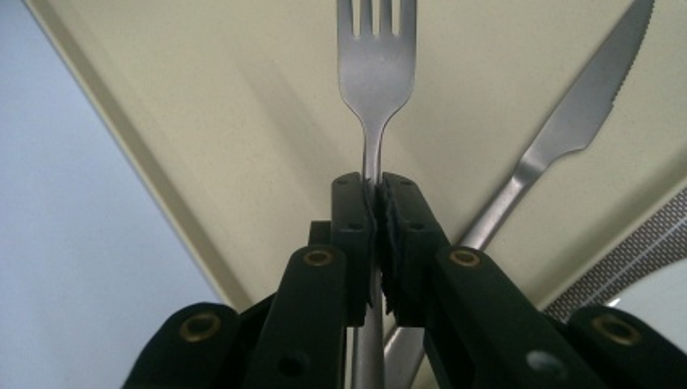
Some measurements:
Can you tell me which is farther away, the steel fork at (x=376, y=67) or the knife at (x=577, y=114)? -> The knife.
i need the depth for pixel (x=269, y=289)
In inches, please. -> Approximately 6.3 in.
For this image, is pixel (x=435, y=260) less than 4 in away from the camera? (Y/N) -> Y.
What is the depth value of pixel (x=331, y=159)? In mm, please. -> Approximately 171 mm.
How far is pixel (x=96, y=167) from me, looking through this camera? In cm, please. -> Approximately 18.4 cm.
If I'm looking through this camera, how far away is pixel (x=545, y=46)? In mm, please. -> Approximately 171 mm.
